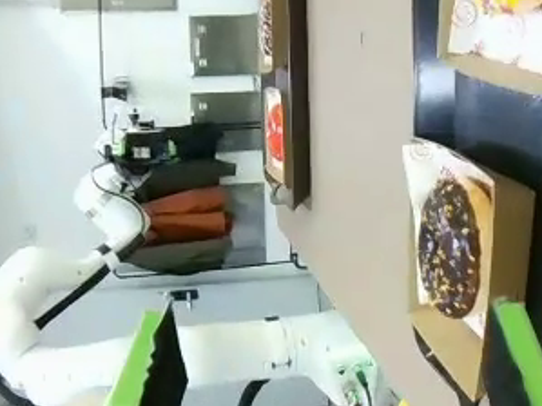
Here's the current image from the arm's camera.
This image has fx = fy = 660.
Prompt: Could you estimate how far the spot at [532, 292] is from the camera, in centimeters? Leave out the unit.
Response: 37.3

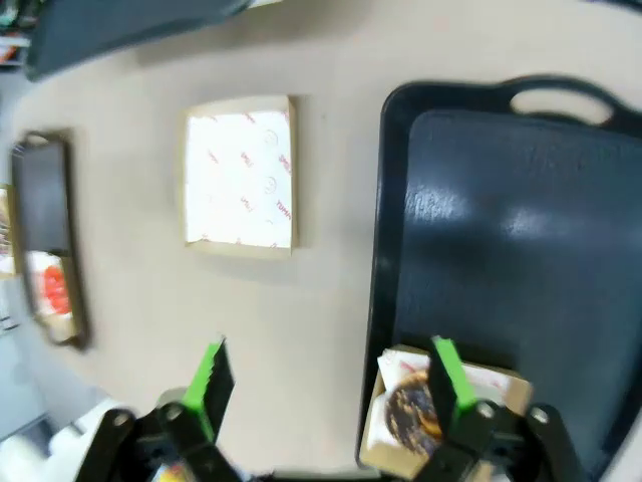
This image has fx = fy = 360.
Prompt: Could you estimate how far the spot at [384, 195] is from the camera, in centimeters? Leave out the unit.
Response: 27.9

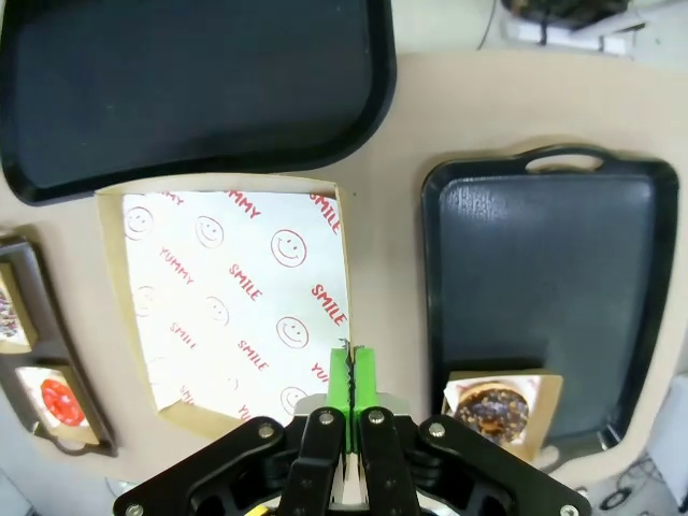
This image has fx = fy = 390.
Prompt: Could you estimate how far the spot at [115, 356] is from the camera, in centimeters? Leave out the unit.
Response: 46.4

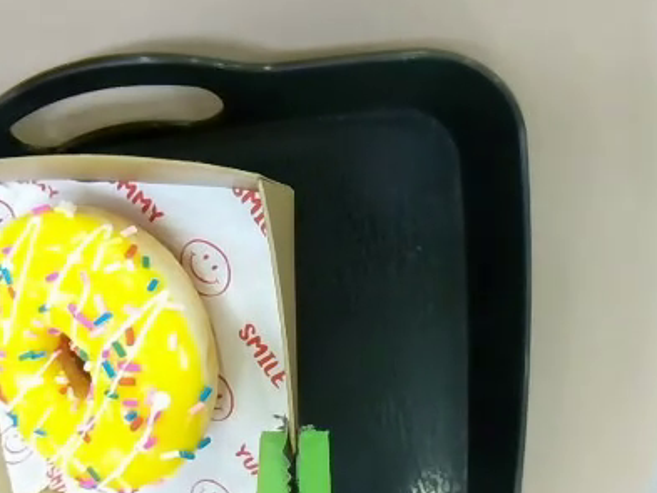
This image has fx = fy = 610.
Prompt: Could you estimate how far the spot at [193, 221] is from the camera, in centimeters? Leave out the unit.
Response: 16.7

